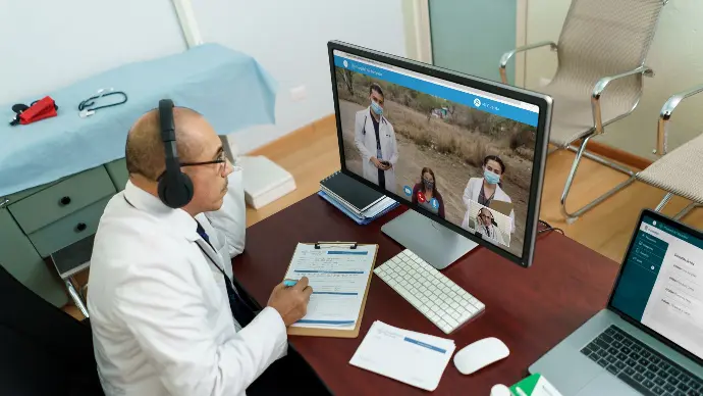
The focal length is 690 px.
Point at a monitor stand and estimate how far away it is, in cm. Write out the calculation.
Location: (428, 239)
Endpoints: (387, 223), (466, 253)
Span in pixels = √((466 − 387)² + (253 − 223)²) = 85 px
Actual span ≈ 21.0 cm
Depth = focal length × actual span ÷ span in pixels = 690 × 21.0 ÷ 85 = 170.5 cm
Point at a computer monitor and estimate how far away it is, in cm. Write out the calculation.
Location: (442, 152)
Endpoints: (328, 48), (536, 232)
Span in pixels = √((536 − 328)² + (232 − 48)²) = 278 px
Actual span ≈ 62.0 cm
Depth = focal length × actual span ÷ span in pixels = 690 × 62.0 ÷ 278 = 153.9 cm
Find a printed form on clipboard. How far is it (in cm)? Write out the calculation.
Location: (333, 282)
Endpoints: (327, 328), (338, 243)
Span in pixels = √((338 − 327)² + (328 − 243)²) = 86 px
Actual span ≈ 20.4 cm
Depth = focal length × actual span ÷ span in pixels = 690 × 20.4 ÷ 86 = 163.7 cm
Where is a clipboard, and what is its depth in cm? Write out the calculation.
Location: (362, 308)
Endpoints: (325, 336), (355, 242)
Span in pixels = √((355 − 325)² + (336 − 242)²) = 99 px
Actual span ≈ 21.5 cm
Depth = focal length × actual span ÷ span in pixels = 690 × 21.5 ÷ 99 = 149.8 cm
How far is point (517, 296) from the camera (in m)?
1.54
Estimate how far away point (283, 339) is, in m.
1.51
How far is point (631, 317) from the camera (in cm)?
139.3
